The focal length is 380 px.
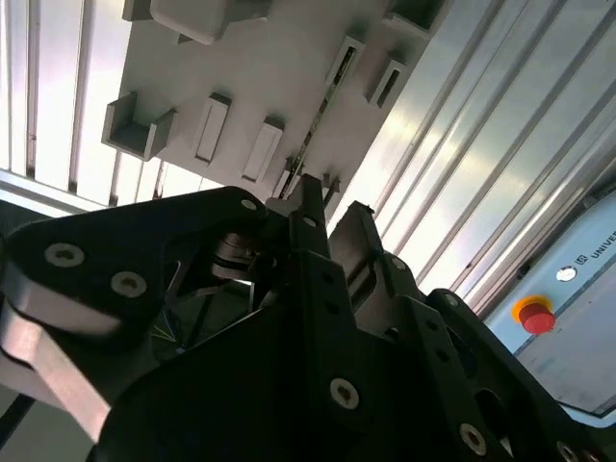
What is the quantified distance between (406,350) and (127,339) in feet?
0.197

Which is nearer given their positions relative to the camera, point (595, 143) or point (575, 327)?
point (595, 143)

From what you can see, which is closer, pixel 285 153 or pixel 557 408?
pixel 557 408

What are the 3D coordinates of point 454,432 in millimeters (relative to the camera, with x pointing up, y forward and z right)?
(-36, 66, 26)

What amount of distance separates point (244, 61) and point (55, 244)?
0.256 m

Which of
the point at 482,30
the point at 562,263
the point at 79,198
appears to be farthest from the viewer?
the point at 79,198

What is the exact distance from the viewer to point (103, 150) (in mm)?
344

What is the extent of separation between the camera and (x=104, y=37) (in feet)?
0.963

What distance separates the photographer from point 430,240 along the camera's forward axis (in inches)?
14.85

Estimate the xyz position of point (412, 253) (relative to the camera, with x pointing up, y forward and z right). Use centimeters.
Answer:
(-2.6, 38.7, 10.7)

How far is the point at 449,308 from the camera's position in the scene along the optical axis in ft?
0.381

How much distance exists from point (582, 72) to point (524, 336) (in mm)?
253

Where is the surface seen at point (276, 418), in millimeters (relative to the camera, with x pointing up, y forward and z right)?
(-32, 64, -5)

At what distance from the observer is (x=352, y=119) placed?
31.1 cm

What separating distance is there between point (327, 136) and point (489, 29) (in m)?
0.143

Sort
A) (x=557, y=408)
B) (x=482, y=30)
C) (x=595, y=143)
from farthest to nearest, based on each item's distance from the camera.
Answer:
(x=595, y=143)
(x=482, y=30)
(x=557, y=408)

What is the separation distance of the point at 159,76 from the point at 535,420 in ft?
1.045

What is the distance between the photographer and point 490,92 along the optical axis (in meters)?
0.302

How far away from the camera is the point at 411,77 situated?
0.298 metres

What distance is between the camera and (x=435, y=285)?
0.406m

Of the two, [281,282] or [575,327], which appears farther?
[575,327]

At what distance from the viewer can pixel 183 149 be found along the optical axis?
0.331m

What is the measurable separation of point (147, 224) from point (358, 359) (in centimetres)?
5.6
